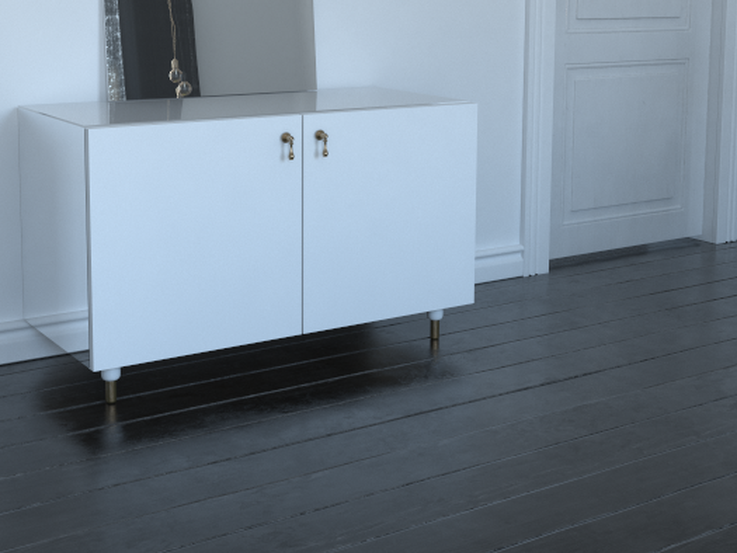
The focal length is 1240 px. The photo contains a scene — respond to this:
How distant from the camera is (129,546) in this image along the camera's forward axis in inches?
98.7

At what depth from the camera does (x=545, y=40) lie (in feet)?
14.5

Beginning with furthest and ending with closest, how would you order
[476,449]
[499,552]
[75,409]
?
[75,409] → [476,449] → [499,552]

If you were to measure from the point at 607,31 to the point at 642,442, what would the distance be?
214 centimetres

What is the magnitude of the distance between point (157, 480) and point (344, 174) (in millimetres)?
1035

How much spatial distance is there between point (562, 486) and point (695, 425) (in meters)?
0.54

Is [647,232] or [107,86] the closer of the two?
[107,86]

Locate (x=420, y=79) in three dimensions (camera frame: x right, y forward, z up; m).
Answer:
(0.18, 4.18, 0.67)

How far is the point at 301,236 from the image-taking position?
11.1 feet

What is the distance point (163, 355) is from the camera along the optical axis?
3.24 metres

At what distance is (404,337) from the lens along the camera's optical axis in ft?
12.6

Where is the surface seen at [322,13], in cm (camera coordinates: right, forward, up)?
(-15, 392, 85)

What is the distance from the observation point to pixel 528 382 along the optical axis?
3.45 meters

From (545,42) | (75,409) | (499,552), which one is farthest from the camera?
(545,42)

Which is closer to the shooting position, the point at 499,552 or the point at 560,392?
the point at 499,552

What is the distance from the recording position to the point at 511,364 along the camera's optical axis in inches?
142

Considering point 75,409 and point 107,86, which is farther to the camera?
point 107,86

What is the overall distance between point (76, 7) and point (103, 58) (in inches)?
6.5

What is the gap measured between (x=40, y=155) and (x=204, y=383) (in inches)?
30.0

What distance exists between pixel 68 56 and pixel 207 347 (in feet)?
3.08

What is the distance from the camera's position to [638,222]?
4.98 metres

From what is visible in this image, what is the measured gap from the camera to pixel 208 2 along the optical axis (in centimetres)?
367

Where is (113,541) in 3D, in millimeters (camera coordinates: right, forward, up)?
(-503, 2528, -516)
